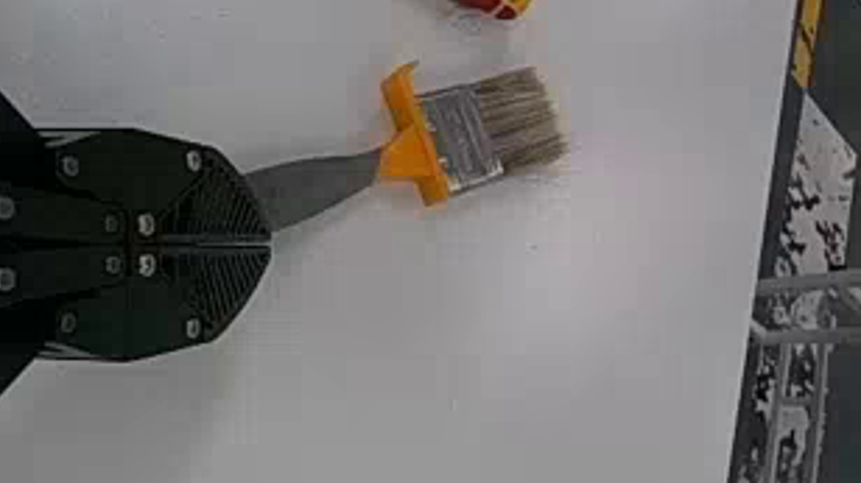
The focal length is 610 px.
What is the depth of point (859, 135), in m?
2.45
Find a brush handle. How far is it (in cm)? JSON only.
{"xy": [297, 188], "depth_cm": 23.5}
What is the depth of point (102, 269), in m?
0.13
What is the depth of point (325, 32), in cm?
27.1
